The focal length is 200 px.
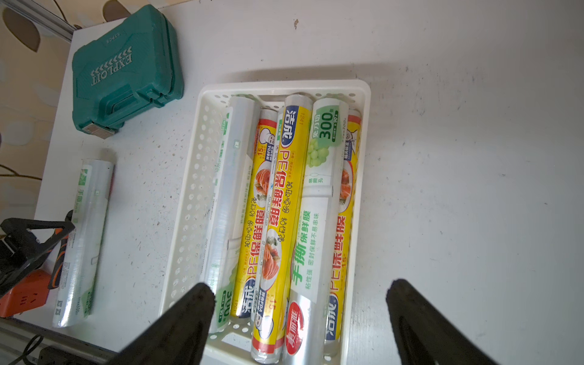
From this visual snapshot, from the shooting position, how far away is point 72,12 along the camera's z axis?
0.514 m

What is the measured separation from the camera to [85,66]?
44.7cm

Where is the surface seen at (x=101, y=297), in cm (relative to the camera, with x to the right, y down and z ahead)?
(-39.1, 22.3, 41.4)

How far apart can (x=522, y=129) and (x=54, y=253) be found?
0.879m

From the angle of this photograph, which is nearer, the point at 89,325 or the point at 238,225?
the point at 238,225

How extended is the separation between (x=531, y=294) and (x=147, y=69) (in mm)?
666

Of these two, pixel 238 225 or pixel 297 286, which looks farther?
pixel 238 225

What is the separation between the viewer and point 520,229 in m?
0.255

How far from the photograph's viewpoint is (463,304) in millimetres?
261

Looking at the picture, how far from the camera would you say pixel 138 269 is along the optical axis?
1.317 ft

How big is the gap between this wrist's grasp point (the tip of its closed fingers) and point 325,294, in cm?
16.6

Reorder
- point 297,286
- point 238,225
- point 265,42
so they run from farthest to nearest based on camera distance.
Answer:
point 265,42, point 238,225, point 297,286

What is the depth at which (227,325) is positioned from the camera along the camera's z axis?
0.952 ft

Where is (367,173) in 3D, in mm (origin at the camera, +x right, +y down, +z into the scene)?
(113, -9, 313)

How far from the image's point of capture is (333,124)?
254 millimetres

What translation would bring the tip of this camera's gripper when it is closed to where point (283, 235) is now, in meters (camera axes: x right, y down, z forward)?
(-0.013, 0.014, 0.160)

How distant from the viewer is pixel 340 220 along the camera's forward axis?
27.5cm

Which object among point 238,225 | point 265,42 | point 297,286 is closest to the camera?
point 297,286

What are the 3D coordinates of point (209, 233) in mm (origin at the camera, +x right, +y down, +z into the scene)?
(-116, 69, 284)

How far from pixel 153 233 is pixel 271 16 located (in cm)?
46.6

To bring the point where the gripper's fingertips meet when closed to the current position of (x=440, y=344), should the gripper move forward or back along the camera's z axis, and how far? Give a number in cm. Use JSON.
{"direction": "back", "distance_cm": 2.8}

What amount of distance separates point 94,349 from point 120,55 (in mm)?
565

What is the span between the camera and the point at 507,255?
0.256m

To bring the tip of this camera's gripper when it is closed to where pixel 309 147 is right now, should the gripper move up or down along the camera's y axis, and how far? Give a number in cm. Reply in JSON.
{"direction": "up", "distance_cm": 8.9}

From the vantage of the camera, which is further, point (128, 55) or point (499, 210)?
point (128, 55)

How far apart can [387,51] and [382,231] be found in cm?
26.9
